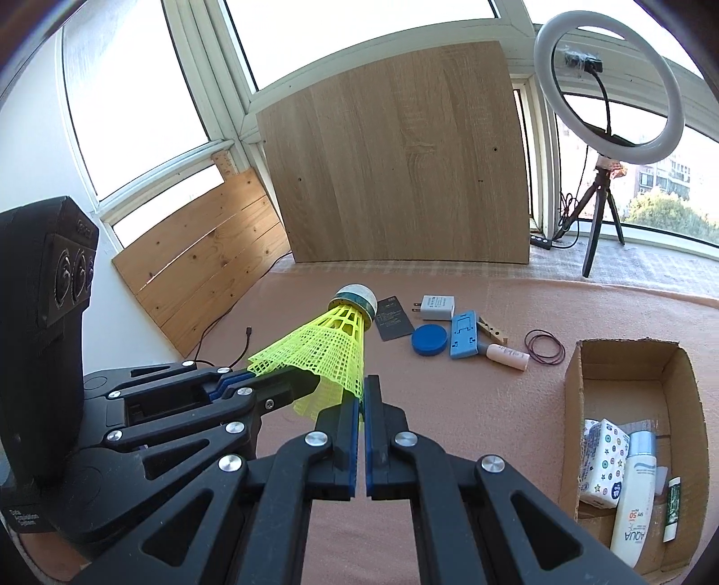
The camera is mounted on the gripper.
<question>How far is the surface at <396, 222> from me, looking through this camera? (Unit: mm) Reply in plain English.</question>
<answer>Depth: 523 millimeters.</answer>
<question>Distance between the surface at <197, 169> and the surface at <147, 293> please
(Unit: mm) Reply in plain English.</question>
<answer>Close to 340 millimeters.</answer>
<question>100 millimeters: is the surface at <331, 530> farther than that from the camera?</question>
<answer>yep</answer>
<question>Please tell me the depth of the surface at <147, 293> as seen from the camera. (Unit: mm) Reply in plain English.</question>
<answer>Maybe 447 millimeters.</answer>
